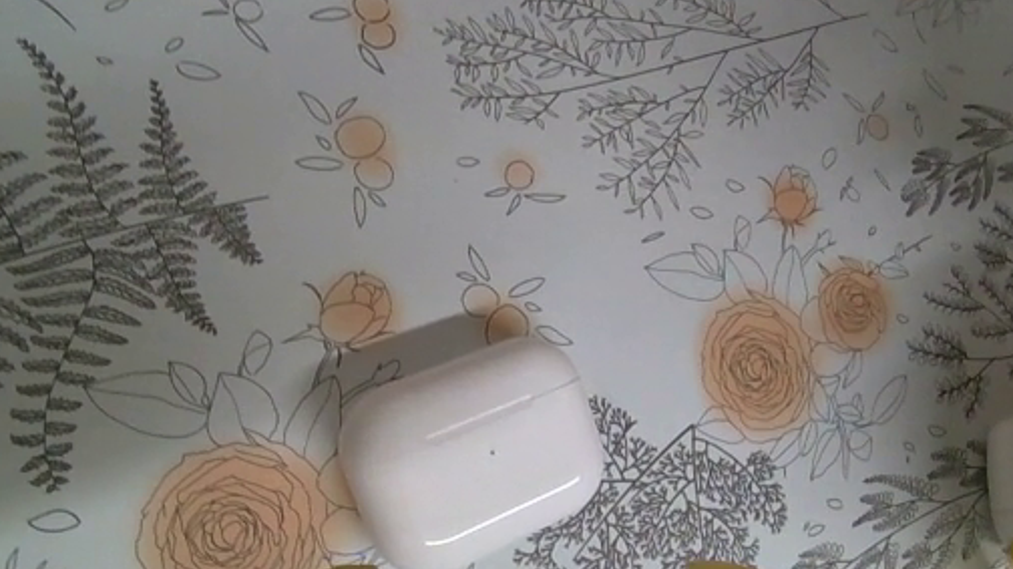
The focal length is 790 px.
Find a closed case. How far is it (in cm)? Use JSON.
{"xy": [469, 457], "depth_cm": 17.3}
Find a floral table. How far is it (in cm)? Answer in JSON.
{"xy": [71, 31], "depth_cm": 18.0}
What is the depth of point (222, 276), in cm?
18.2
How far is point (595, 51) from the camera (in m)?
0.229
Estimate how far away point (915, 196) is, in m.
0.262
